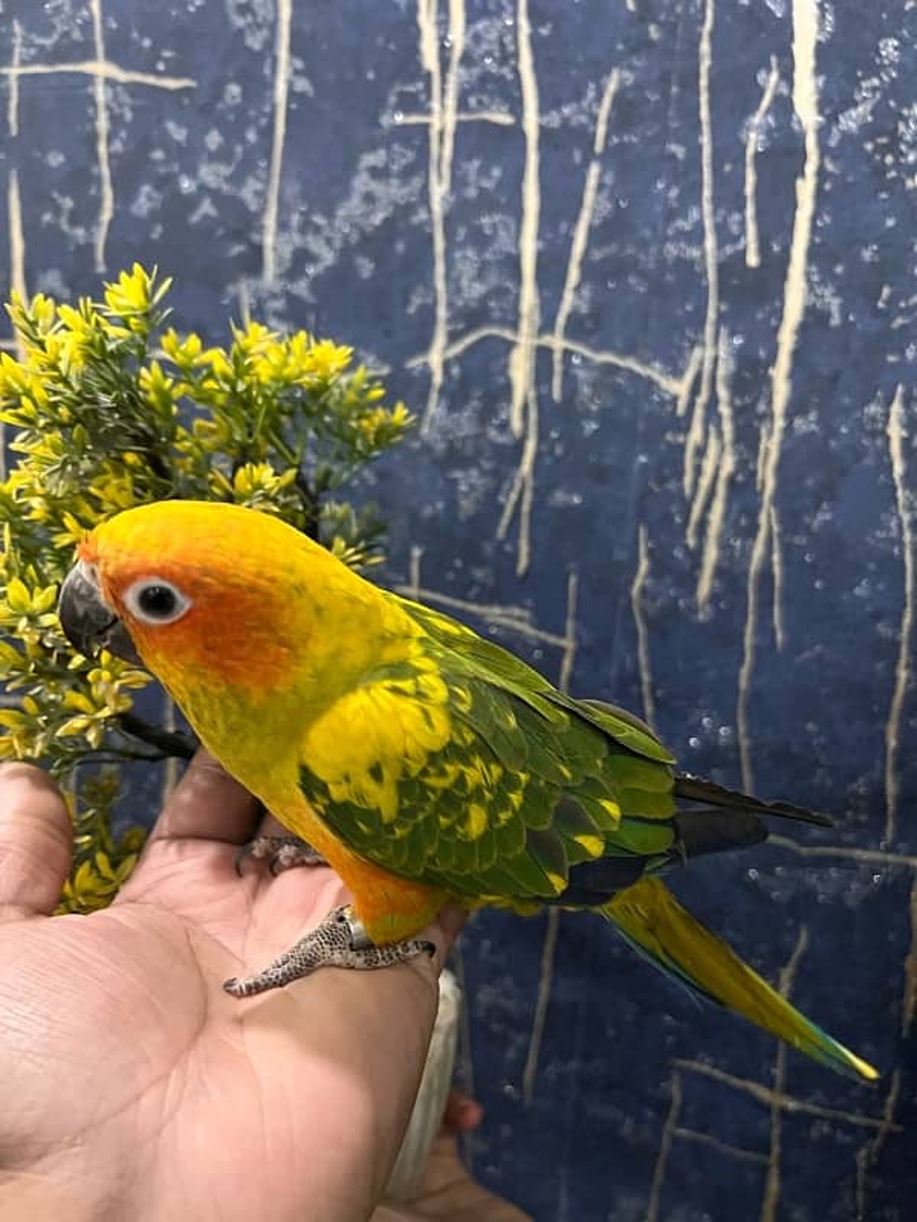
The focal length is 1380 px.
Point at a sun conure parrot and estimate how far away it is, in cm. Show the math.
Pixel: (414, 752)
Opposite edges: (84, 550), (873, 1070)
Apparent size = √((873 − 84)² + (1070 − 550)²) = 945 px
Actual size ≈ 24.5 cm
Distance = focal length × actual size / apparent size = 1380 × 24.5 / 945 = 35.8 cm
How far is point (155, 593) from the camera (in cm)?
33.4
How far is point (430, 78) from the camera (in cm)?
44.0
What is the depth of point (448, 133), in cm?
44.4
